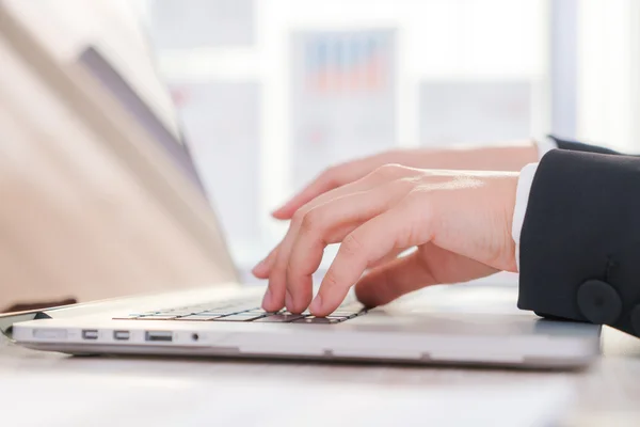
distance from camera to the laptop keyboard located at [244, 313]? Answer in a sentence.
From where the picture was taken, the laptop keyboard located at [244, 313] is about 53.2 cm away.
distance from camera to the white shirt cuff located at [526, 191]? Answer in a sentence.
From where the picture was taken, the white shirt cuff located at [526, 191] is about 52.4 cm away.
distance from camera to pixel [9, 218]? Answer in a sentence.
From where the picture was taken, pixel [9, 218] is about 58.7 cm away.
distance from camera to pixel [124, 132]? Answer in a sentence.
From where the picture was taken, pixel [124, 132] is about 75.7 cm away.
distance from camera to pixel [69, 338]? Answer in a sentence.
From where the picture was taken, pixel [69, 338] is about 46.8 cm away.
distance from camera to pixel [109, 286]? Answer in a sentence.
From where the picture was taken, pixel [109, 286] is about 65.0 cm away.
